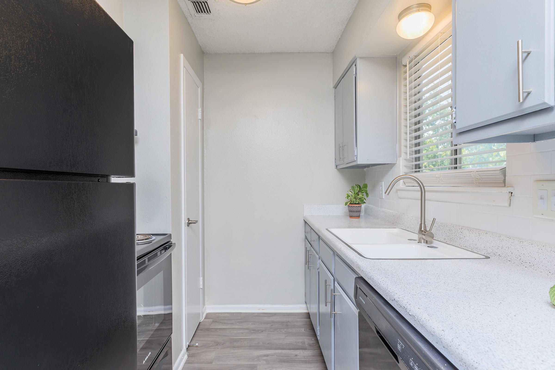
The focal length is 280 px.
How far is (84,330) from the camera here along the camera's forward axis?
1.42ft

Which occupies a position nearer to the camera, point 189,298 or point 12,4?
point 12,4

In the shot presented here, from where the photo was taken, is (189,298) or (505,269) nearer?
(505,269)

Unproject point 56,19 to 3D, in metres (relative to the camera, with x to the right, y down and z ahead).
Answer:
(-0.30, -0.22, 0.38)

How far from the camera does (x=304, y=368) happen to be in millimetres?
1915

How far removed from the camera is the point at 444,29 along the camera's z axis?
1.51 m

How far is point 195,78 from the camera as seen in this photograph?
7.80 feet

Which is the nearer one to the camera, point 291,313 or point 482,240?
point 482,240

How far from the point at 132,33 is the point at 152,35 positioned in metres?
0.12

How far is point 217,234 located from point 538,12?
2.59m

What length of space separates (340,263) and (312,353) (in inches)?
42.9

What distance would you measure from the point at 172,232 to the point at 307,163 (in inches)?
59.3

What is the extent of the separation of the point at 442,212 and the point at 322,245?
725 millimetres

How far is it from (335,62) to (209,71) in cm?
123

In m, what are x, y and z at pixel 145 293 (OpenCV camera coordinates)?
(-0.57, 0.47, 1.21)

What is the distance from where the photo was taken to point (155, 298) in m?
1.34

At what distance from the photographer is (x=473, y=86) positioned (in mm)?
876

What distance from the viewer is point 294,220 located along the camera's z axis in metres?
2.79

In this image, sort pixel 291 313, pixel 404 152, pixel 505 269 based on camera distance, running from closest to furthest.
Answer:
pixel 505 269 → pixel 404 152 → pixel 291 313

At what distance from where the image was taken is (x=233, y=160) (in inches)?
109

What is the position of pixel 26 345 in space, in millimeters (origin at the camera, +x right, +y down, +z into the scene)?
(-297, 190, 331)

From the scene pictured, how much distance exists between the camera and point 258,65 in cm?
278

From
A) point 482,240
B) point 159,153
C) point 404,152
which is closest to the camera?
point 482,240
